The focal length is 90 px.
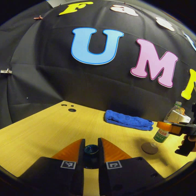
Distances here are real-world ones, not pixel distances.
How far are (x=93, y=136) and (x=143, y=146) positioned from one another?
0.236 m

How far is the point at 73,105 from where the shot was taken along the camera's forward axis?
67.8 cm

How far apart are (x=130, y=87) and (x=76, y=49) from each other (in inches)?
17.65

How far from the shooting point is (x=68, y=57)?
0.508 metres

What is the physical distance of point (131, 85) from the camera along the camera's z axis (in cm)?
53.1

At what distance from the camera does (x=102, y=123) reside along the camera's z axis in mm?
484

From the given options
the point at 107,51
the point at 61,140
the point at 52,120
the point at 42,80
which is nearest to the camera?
the point at 61,140

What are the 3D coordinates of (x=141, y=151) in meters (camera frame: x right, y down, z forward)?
(0.190, 0.247, 0.266)

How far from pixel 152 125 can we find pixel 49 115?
0.710m

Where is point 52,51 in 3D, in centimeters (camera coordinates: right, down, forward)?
(-32.8, -39.8, 49.6)

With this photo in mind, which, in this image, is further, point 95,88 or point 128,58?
point 95,88

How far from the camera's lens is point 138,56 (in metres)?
0.445

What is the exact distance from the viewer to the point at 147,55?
0.427 metres

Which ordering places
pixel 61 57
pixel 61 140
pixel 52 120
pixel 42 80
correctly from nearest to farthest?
pixel 61 140, pixel 52 120, pixel 61 57, pixel 42 80

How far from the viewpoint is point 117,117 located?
0.535 metres

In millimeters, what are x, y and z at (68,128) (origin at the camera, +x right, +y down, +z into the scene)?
(-134, 159, 366)

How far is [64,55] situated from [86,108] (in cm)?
47.8

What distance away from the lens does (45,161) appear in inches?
2.13

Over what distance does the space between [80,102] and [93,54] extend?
0.408 meters

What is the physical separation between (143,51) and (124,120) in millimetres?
516

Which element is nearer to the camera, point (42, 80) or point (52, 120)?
point (52, 120)

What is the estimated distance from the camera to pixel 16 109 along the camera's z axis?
469mm
